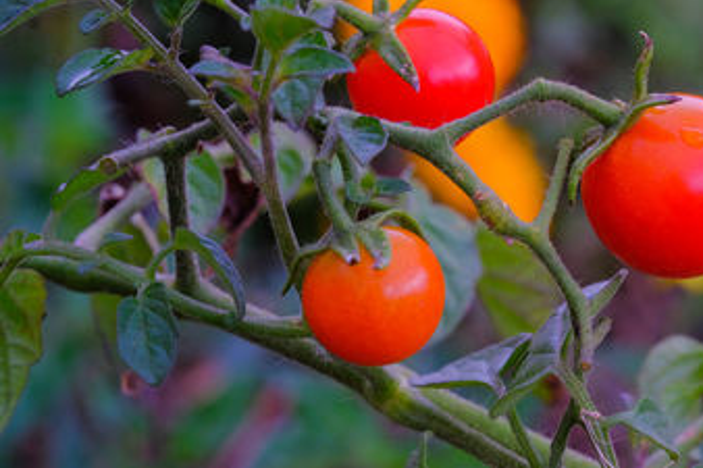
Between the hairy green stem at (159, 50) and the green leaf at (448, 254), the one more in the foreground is the hairy green stem.
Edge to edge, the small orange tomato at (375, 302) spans 2.0 cm.
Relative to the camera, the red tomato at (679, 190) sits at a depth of 26.0 cm.
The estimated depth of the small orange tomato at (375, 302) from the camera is 24.6 cm.
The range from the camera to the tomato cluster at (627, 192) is 25.9 cm.
